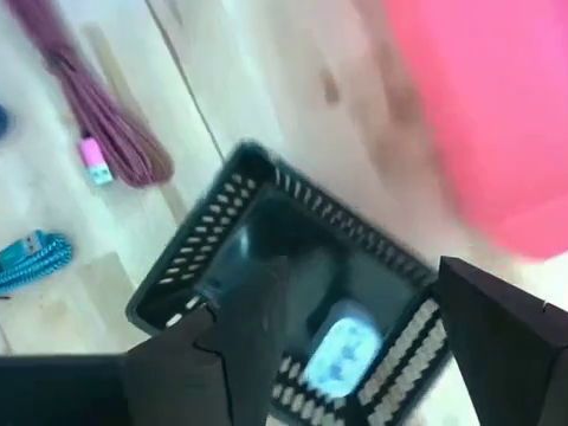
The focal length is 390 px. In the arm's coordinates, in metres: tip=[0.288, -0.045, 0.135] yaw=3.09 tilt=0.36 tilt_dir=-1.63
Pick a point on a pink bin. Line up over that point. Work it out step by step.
Pink bin: pixel (566, 84)
Spot straight below the gripper: (350, 240)
Error right in the image ≈ 0.145 m
Error up in the image ≈ 0.104 m
Image right, in the arm's axes = (cos(yaw), sin(yaw)) = (cos(3.09), sin(3.09)) = (-0.999, 0.052)
Image up, in the arm's axes = (-sin(yaw), cos(yaw)) = (-0.052, -0.999)
Move = error right · image right + error up · image up = 0.145 · (-0.999, 0.052) + 0.104 · (-0.052, -0.999) = (-0.150, -0.096) m
Goal = tip + move = (0.288, -0.045) + (-0.150, -0.096) = (0.138, -0.141) m
Length of the move = √((-0.150)² + (-0.096)²) = 0.178 m
Lined up before moving (within 0.02 m)? 0.178 ≥ 0.02, so no
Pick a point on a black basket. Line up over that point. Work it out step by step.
Black basket: pixel (258, 178)
Spot straight below the gripper: (350, 240)
Error right in the image ≈ -0.055 m
Error up in the image ≈ 0.038 m
Image right, in the arm's axes = (cos(yaw), sin(yaw)) = (cos(3.09), sin(3.09)) = (-0.999, 0.052)
Image up, in the arm's axes = (-sin(yaw), cos(yaw)) = (-0.052, -0.999)
Move = error right · image right + error up · image up = -0.055 · (-0.999, 0.052) + 0.038 · (-0.052, -0.999) = (0.053, -0.041) m
Goal = tip + move = (0.288, -0.045) + (0.053, -0.041) = (0.341, -0.086) m
Length of the move = √(0.053² + (-0.041)²) = 0.067 m
Lined up before moving (within 0.02 m)? 0.067 ≥ 0.02, so no
